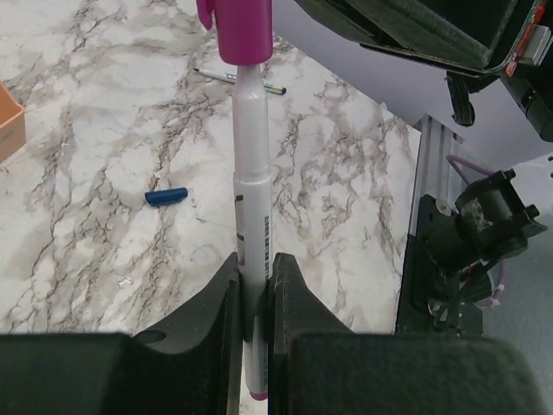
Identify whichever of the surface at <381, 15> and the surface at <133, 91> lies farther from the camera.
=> the surface at <133, 91>
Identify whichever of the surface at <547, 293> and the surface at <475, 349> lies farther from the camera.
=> the surface at <547, 293>
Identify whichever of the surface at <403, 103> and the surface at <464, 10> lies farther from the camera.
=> the surface at <403, 103>
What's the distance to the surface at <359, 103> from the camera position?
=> roughly 66.0 centimeters
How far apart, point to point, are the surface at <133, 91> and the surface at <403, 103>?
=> roughly 47.8 centimeters
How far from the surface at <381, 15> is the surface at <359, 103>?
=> roughly 59.4 centimeters
